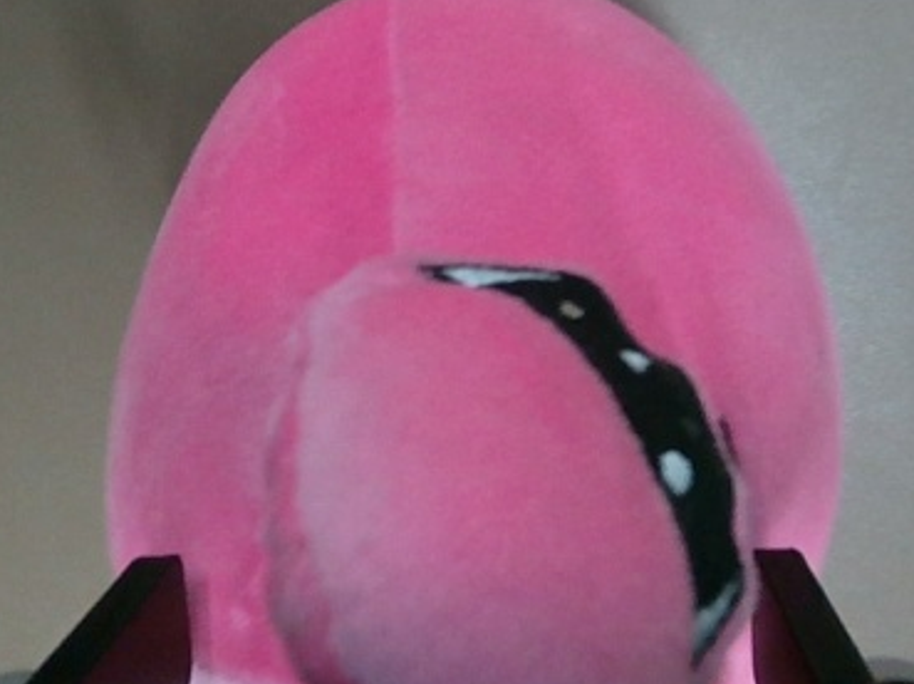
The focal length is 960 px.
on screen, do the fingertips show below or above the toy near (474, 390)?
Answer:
below
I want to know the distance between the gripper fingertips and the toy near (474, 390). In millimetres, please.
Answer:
49
